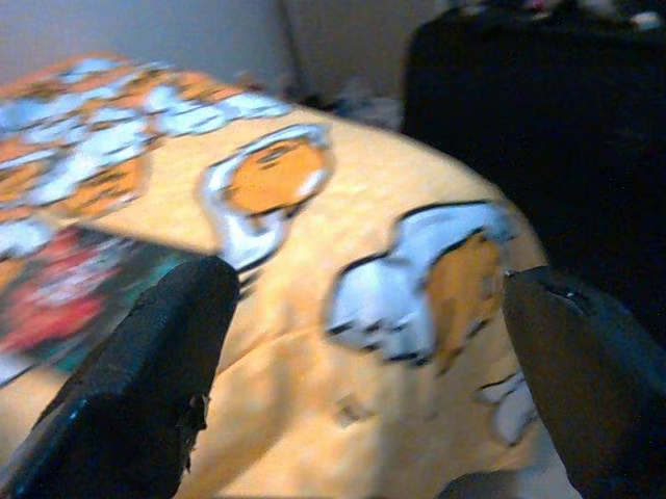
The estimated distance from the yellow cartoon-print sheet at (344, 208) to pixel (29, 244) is 36.2 centimeters.
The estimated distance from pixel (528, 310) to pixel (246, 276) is 29.9 centimeters.
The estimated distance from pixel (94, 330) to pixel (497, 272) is 38.8 centimeters.
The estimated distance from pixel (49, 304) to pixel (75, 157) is 35.2 centimeters.
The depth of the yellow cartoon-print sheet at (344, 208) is 40.9 centimeters.
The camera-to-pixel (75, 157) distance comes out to 64.9 centimeters.
